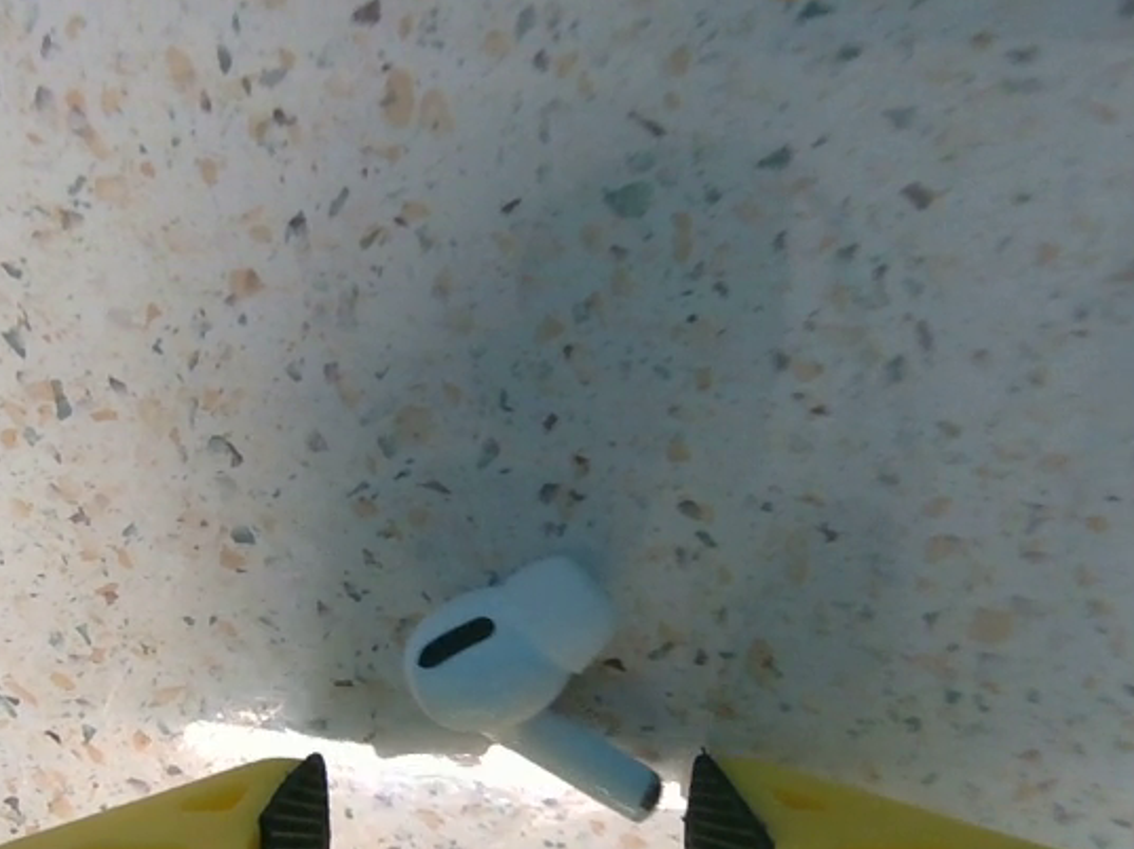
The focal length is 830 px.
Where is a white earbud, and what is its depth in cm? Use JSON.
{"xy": [493, 657], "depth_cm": 8.9}
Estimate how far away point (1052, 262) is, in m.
0.078
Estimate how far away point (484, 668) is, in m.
0.089
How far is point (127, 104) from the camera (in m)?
0.089
